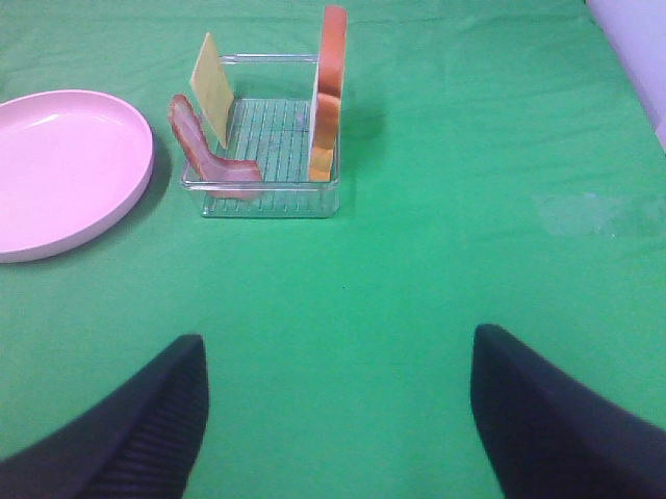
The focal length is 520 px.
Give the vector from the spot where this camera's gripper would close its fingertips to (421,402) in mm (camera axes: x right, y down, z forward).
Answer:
(60, 86, 236)

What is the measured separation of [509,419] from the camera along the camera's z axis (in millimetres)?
100

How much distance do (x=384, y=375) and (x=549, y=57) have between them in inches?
17.34

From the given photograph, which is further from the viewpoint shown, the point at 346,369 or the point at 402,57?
the point at 402,57

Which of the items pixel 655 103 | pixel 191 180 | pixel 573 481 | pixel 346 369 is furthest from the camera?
pixel 655 103

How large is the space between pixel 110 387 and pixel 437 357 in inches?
9.13

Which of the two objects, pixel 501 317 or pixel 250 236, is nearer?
pixel 501 317

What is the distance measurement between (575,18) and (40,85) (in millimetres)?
641

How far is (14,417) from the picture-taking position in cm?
35.5

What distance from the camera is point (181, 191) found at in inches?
19.01

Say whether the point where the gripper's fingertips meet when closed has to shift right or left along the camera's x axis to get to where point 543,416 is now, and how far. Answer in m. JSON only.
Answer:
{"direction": "right", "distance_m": 0.034}

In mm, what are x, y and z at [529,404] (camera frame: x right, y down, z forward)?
(34, 30, 91)

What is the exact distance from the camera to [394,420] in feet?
1.146

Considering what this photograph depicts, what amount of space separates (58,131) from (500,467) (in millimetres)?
544

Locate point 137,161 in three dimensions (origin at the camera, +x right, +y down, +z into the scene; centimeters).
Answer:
(-18.6, -6.7, 49.8)

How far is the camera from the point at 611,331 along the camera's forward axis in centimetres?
38.8

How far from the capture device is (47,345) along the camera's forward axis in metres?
0.388

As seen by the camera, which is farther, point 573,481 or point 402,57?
point 402,57

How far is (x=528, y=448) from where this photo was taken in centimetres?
9.2

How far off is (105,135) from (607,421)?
0.532 meters

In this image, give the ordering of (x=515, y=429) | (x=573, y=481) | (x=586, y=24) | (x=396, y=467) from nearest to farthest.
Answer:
(x=573, y=481) → (x=515, y=429) → (x=396, y=467) → (x=586, y=24)

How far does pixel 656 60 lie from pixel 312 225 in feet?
1.340

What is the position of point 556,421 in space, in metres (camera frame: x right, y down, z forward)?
(0.035, 0.029, 0.081)

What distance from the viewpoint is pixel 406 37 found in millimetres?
637

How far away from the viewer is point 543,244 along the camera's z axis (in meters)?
0.439

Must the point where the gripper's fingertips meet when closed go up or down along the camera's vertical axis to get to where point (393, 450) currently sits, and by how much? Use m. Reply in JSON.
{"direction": "down", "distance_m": 0.110}

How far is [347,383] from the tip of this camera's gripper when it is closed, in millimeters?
257
